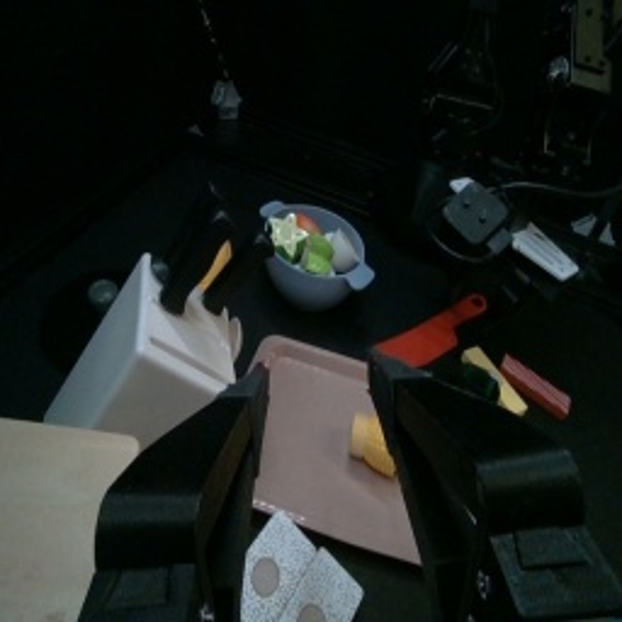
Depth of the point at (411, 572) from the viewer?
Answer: It's 32.7 cm away.
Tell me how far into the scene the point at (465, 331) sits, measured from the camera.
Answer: About 54.4 cm.
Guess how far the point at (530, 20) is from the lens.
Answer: The camera is 68.6 cm from the point at (530, 20).
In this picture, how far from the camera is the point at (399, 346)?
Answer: Depth: 50.1 cm.
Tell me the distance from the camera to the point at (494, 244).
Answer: Depth: 35.0 cm.
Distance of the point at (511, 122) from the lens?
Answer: Depth: 75.7 cm.
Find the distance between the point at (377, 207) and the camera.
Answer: Roughly 69.8 cm.
